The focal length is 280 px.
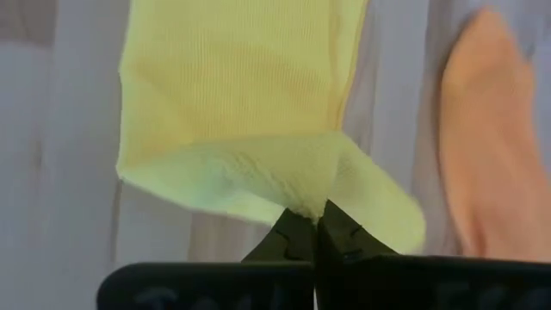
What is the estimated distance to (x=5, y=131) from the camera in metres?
0.156

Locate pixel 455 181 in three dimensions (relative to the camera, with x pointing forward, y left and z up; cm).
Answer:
(23.6, -15.3, -2.1)

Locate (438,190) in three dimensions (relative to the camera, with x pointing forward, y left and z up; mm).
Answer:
(244, -142, -30)

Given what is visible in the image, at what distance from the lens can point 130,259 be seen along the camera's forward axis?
0.176 metres

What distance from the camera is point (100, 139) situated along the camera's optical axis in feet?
0.557

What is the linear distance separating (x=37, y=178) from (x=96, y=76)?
0.226 feet

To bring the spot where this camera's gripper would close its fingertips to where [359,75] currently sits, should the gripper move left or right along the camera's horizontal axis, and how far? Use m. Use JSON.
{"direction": "right", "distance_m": 0.055}

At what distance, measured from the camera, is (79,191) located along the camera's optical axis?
6.59 inches

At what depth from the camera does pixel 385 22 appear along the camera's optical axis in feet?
0.737

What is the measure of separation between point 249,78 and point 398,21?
13.8cm

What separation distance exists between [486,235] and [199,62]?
0.263m

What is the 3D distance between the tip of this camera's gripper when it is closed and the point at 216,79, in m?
0.112

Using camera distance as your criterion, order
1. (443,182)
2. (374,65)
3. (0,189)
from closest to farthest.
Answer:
(0,189)
(374,65)
(443,182)

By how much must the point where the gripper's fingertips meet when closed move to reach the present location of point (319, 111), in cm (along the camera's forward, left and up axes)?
(9.3, -2.1, 5.1)

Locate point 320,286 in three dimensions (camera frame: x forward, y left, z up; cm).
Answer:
(8.0, -1.3, -3.7)

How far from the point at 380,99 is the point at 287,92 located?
82mm

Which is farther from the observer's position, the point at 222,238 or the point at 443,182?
the point at 443,182

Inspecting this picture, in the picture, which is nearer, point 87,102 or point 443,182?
point 87,102

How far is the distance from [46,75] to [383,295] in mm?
203

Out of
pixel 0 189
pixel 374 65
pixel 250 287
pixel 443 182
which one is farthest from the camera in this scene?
pixel 443 182

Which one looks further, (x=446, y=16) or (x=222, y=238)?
(x=446, y=16)

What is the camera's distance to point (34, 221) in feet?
0.529

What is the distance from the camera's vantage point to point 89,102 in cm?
16.8

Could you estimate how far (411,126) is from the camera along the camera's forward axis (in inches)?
9.23

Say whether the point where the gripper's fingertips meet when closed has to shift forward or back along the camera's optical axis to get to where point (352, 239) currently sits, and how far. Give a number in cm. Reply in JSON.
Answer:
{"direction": "back", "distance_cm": 4.1}

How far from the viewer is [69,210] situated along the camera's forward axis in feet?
0.545

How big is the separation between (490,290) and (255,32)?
18.8 cm
